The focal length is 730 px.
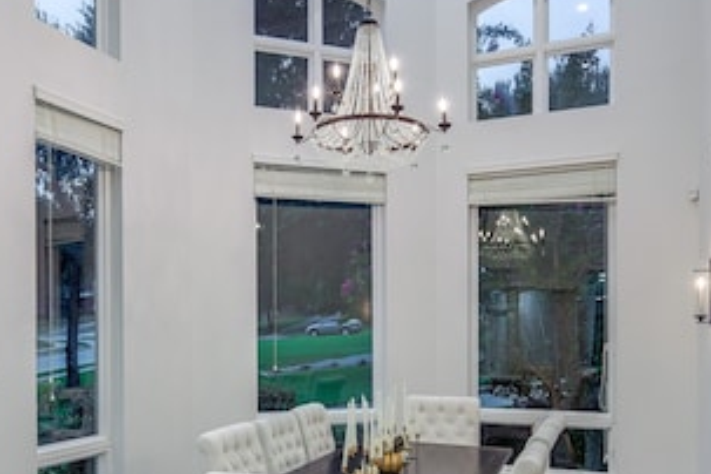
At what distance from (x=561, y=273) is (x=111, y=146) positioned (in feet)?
12.1

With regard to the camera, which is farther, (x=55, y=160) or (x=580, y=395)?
(x=580, y=395)

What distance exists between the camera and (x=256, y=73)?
19.9 feet

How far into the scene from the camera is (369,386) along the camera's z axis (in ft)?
20.6

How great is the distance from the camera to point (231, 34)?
5838 millimetres

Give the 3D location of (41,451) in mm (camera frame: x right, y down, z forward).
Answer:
(-1822, 1242, 4004)

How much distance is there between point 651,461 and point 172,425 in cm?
363

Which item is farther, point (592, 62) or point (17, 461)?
point (592, 62)

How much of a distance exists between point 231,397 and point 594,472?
2978mm

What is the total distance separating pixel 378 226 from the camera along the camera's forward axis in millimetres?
6333

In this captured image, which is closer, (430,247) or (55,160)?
(55,160)

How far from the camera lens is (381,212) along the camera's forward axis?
634 centimetres

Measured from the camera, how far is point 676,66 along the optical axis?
5810 millimetres

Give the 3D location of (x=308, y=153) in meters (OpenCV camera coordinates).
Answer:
(-0.40, -0.66, 6.09)

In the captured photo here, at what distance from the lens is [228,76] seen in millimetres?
5805

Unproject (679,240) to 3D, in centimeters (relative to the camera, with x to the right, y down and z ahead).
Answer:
(241, 5, 570)

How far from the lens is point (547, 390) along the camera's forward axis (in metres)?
6.08

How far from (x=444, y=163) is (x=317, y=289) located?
1545 millimetres

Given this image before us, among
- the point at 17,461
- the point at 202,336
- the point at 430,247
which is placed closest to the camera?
the point at 17,461

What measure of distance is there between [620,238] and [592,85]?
1251 millimetres

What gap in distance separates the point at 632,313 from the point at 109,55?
14.0 ft

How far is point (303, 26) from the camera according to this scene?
6337mm

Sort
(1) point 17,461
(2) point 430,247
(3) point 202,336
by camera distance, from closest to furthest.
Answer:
(1) point 17,461
(3) point 202,336
(2) point 430,247
